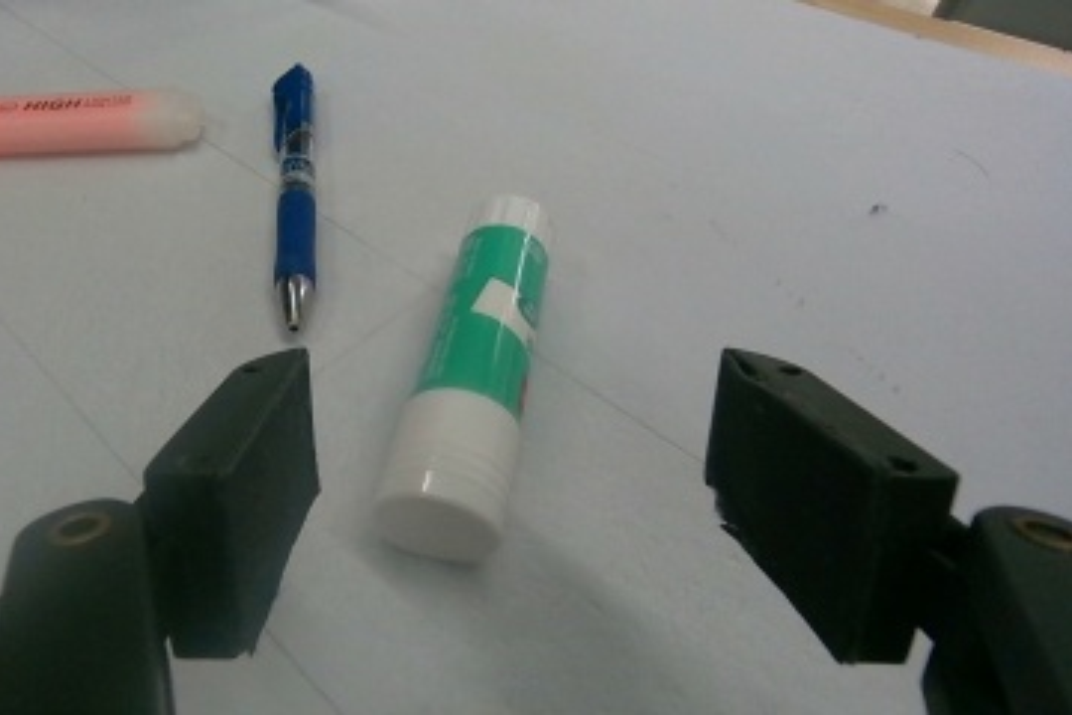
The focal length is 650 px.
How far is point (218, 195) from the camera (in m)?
0.216
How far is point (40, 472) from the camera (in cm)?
14.6
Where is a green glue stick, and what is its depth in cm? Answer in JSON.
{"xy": [439, 507], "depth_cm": 11.8}
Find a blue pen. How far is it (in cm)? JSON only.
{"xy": [296, 84], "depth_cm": 24.7}
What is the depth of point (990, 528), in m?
0.064
